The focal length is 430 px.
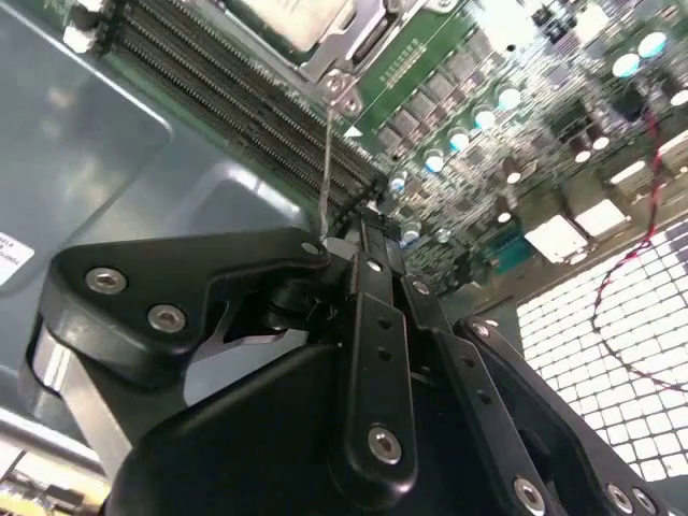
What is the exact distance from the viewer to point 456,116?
0.186 metres

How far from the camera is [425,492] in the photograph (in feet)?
0.213

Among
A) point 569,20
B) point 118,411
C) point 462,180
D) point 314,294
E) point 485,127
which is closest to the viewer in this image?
point 118,411

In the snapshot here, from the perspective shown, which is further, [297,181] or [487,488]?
[297,181]

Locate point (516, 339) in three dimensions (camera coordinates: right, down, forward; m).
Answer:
(0.079, 0.038, 0.193)

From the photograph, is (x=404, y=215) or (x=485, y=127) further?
(x=404, y=215)

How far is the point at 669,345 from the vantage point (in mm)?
139

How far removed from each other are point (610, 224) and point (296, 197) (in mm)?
147

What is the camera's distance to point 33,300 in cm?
13.0

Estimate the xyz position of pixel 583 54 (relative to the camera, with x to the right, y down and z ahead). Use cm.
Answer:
(9.3, -7.7, 16.2)

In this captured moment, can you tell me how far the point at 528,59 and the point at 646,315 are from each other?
106 millimetres

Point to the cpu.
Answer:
[285, 16]

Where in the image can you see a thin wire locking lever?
[328, 151]

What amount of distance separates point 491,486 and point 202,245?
6.9 cm

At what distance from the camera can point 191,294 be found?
0.076 m

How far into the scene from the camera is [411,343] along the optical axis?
0.106 m

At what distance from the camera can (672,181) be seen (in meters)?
0.171

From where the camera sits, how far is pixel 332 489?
5.9 cm

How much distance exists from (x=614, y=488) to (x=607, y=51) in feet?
0.505
